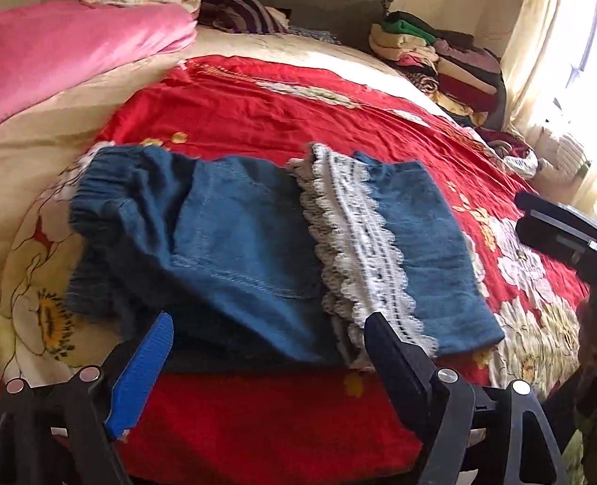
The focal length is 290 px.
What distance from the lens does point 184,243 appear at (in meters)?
0.15

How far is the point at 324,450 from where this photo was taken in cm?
14.2

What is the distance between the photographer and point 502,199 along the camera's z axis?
44.6 cm

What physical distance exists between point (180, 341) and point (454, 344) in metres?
0.19

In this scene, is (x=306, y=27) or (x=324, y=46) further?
(x=306, y=27)

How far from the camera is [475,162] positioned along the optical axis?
0.52 metres

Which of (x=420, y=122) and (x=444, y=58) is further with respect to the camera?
(x=444, y=58)

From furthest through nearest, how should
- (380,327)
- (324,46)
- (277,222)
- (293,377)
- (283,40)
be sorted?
(324,46) → (283,40) → (277,222) → (293,377) → (380,327)

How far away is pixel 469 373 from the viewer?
19.5 centimetres

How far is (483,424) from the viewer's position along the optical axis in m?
0.06

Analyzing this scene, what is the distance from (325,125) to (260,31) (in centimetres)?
125.2

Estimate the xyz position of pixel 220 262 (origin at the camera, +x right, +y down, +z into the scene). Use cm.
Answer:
(-4.5, 1.2, 16.2)

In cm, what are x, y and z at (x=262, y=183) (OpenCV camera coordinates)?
(-3.0, -4.9, 23.4)

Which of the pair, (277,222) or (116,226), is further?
(277,222)

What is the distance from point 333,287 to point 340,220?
0.05 m

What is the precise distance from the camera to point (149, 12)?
505 millimetres

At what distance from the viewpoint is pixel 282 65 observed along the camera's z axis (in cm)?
62.1

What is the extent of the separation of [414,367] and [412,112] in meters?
0.73

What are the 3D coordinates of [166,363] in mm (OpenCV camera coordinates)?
(-71, 67, 137)

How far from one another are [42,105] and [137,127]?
0.863 feet

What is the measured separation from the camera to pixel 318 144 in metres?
0.26

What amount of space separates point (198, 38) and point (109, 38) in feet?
1.86

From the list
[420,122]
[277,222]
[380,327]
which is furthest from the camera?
[420,122]
